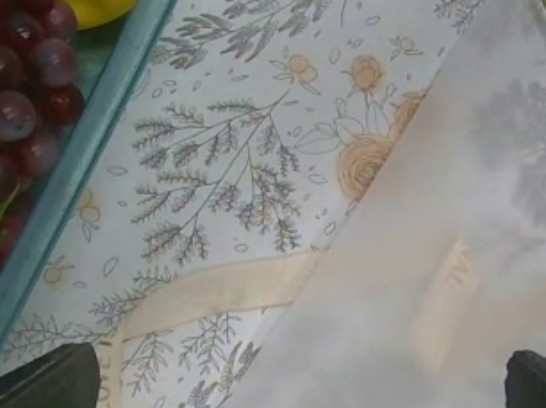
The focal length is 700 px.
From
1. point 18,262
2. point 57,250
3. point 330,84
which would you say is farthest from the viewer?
point 330,84

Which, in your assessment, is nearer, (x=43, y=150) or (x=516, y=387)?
(x=516, y=387)

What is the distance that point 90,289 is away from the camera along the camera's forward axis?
366 mm

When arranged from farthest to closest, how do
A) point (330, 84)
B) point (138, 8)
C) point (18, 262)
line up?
point (330, 84) > point (138, 8) > point (18, 262)

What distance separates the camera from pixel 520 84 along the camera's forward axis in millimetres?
408

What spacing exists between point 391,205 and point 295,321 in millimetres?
82

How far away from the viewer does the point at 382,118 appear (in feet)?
1.303

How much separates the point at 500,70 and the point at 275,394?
225mm

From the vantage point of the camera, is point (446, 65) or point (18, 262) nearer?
point (18, 262)

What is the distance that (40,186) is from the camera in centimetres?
30.4

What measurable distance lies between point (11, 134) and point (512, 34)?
0.284 meters

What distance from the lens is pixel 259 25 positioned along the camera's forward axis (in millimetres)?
399

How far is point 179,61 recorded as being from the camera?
1.283 ft

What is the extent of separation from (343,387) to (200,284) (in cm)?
9.5

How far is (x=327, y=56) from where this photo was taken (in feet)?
1.311

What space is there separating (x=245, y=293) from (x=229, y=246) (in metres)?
0.026

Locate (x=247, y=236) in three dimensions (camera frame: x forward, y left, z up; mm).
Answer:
(378, 14, -18)

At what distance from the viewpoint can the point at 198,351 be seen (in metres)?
0.365

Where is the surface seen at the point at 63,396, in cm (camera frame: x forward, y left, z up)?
(12.9, 3.9, -3.6)

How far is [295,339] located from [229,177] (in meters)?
0.094

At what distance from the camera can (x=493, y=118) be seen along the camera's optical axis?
403 millimetres

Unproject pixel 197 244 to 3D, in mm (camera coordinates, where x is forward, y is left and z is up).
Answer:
(375, 40, -22)
